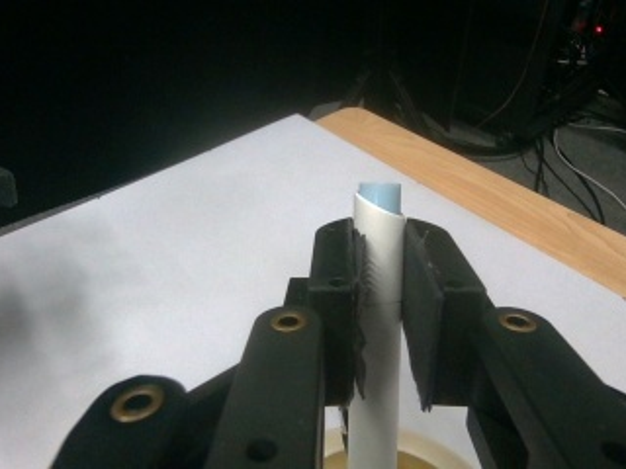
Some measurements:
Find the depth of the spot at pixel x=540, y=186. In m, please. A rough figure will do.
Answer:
1.39
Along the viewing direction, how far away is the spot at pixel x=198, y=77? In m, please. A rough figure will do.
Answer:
1.03
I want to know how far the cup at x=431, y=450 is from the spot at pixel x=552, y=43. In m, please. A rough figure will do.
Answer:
1.43
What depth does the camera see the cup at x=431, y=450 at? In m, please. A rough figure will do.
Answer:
0.15
